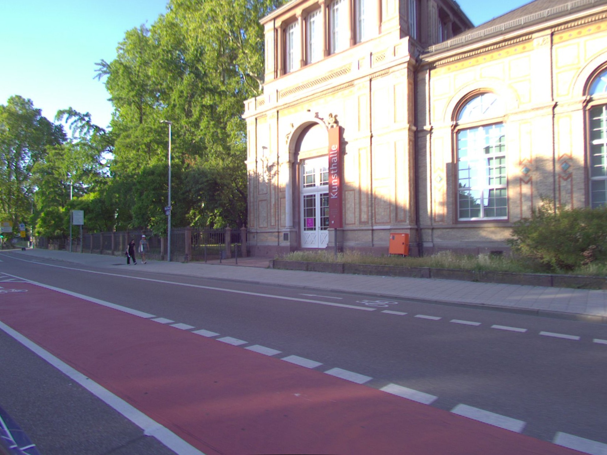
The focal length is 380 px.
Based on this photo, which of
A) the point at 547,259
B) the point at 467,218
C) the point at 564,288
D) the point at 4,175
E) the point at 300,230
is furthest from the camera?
the point at 4,175

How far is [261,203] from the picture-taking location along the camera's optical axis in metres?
25.2

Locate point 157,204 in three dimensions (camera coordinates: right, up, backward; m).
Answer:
(-9.65, 1.45, -24.86)

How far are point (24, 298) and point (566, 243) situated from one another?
1477cm

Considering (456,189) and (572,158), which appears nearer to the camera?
(572,158)

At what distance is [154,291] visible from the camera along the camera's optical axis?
11.5 m

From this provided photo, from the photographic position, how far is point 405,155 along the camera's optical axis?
59.7ft

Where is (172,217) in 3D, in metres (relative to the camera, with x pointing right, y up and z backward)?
(-8.92, 0.70, -25.62)

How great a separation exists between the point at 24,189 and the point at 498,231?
82.5 m

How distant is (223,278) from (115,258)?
71.7ft

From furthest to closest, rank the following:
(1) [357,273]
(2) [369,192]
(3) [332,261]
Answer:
(2) [369,192] > (3) [332,261] > (1) [357,273]

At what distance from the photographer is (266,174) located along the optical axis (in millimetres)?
24957

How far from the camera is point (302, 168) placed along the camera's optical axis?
76.3ft

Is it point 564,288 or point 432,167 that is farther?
point 432,167

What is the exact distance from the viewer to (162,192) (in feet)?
81.4

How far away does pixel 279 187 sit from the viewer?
24082mm

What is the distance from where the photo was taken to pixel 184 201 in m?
24.7

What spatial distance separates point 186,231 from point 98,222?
22344 millimetres

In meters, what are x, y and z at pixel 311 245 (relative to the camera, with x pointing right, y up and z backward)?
(0.48, -1.02, -22.67)

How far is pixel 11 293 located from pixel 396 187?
1558 centimetres

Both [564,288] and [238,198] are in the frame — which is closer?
[564,288]

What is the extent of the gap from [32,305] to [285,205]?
16.2 meters

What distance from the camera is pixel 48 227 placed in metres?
52.9
